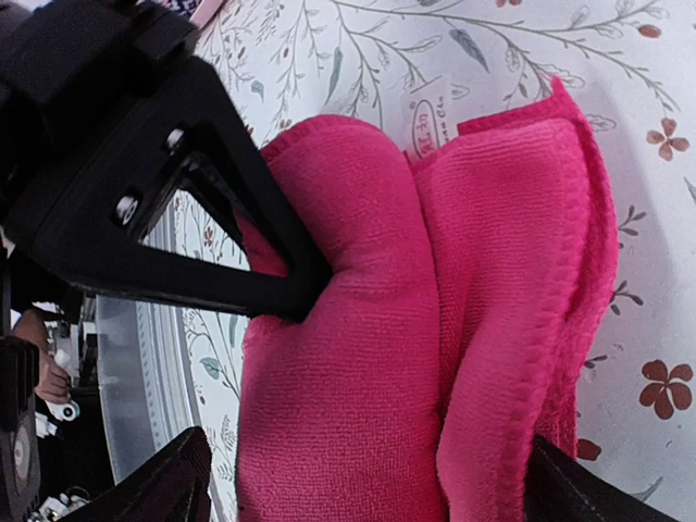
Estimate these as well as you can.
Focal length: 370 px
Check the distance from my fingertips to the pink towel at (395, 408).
0.9in from the fingertips.

